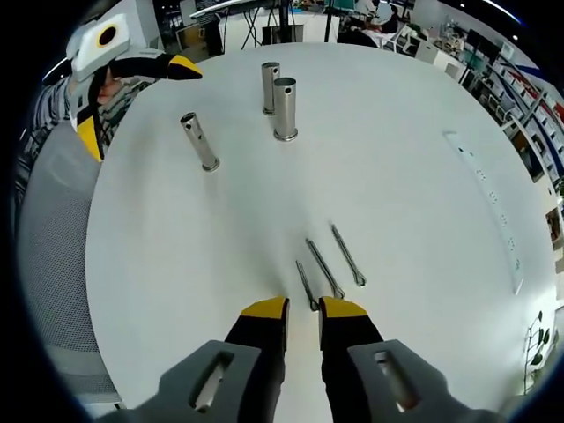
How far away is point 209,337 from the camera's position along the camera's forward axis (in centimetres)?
11.1

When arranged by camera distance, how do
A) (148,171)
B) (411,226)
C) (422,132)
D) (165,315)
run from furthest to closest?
(422,132) → (148,171) → (411,226) → (165,315)

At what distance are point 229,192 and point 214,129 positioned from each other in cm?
9.9

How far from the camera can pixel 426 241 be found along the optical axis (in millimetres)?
143

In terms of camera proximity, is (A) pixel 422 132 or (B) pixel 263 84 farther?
(A) pixel 422 132

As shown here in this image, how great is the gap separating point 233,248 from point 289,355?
0.094 m

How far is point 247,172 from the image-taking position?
169 millimetres

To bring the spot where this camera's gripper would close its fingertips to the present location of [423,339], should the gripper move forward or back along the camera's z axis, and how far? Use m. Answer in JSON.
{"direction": "back", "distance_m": 0.019}

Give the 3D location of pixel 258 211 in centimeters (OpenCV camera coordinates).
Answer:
(-2.9, -0.4, 15.3)

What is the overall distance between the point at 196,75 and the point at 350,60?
13.99 inches

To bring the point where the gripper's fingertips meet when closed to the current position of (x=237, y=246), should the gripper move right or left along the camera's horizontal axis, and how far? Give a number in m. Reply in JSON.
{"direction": "left", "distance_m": 0.048}

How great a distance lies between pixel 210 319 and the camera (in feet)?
0.385

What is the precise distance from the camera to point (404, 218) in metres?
0.152

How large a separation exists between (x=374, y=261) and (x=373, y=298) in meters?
0.030

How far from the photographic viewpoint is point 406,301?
123 millimetres

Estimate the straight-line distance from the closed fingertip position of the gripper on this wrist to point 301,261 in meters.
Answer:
0.030

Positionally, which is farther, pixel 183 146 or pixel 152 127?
pixel 152 127

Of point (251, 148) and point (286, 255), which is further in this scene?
point (251, 148)

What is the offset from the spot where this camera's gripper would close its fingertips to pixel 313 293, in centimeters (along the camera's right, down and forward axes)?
(1.1, -0.5, 0.2)

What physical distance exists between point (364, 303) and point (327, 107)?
8.88 inches

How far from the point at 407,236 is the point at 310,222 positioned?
90 mm

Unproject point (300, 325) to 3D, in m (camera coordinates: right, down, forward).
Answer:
(0.005, 0.079, 0.118)

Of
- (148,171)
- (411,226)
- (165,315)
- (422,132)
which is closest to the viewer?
(165,315)

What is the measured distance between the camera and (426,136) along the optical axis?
203mm

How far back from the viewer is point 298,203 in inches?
6.15

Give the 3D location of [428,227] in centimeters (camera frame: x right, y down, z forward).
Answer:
(13.3, 1.2, 14.9)

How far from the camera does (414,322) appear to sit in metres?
0.115
